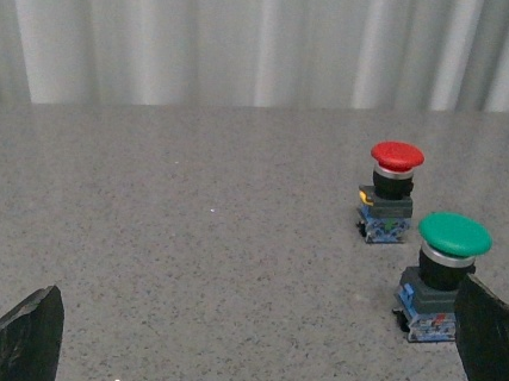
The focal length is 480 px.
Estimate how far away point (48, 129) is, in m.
0.602
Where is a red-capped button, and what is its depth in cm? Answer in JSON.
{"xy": [396, 155], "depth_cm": 35.3}
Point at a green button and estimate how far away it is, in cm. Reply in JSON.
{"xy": [452, 232], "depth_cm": 26.3}
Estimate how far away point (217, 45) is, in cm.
65.6
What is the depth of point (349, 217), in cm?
41.8
